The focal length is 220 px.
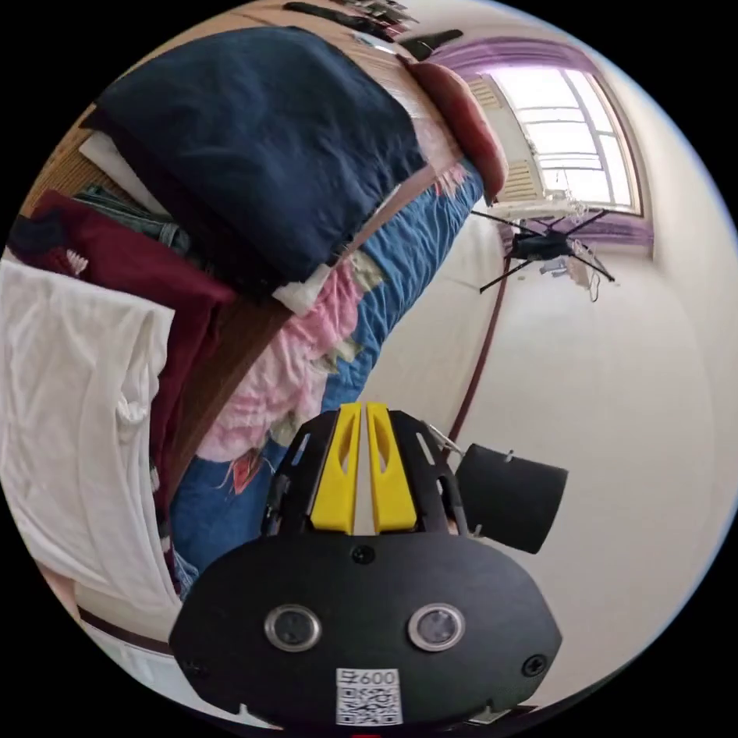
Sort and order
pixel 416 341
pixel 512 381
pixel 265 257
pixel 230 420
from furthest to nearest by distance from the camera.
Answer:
pixel 512 381
pixel 416 341
pixel 230 420
pixel 265 257

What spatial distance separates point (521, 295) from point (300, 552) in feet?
10.729

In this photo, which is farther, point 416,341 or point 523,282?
point 523,282

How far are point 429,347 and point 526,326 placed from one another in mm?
1534

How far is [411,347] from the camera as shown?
1428mm

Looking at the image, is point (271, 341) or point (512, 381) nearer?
point (271, 341)

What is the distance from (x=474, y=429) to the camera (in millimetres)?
1873

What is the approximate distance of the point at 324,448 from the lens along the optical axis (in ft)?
0.273

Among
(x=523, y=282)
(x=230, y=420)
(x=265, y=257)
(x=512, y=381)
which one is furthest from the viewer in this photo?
(x=523, y=282)

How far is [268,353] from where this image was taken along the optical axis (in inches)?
9.32

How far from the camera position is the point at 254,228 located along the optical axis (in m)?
0.141

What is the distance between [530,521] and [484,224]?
2.950m

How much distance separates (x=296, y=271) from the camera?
183 mm

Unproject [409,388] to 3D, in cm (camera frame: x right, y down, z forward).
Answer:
(27.1, 12.8, 146.7)

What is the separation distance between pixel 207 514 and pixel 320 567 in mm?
249

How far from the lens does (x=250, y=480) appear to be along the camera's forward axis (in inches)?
8.53

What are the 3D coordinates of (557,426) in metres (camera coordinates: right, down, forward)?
(1.633, 0.475, 1.448)

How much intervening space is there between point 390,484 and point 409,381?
1412 mm

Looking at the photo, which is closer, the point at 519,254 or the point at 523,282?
the point at 519,254

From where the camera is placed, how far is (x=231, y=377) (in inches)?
8.16

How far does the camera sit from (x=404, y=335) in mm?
1361

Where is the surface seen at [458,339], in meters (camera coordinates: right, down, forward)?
(0.803, -0.267, 1.885)

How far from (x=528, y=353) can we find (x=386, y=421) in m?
2.521
